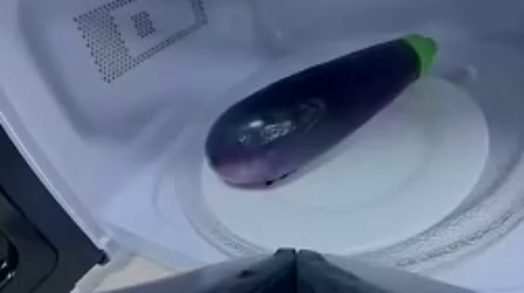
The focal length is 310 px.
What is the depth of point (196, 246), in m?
0.165
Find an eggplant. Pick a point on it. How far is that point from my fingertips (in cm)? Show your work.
Where the fingertips would meet: pixel (281, 251), depth ≈ 10.7 cm
Eggplant: pixel (265, 138), depth ≈ 15.1 cm
Ahead = object depth − fingertip depth = 15.1 − 10.7 = 4.4 cm
Right of the fingertips ≈ -1.0 cm
Down from the fingertips ≈ -3.6 cm
Distance = √(ahead² + right² + down²) = √(4.4² + (-1.0)² + (-3.6)²) = 5.8 cm
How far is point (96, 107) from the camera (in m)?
0.198
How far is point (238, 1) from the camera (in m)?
0.348
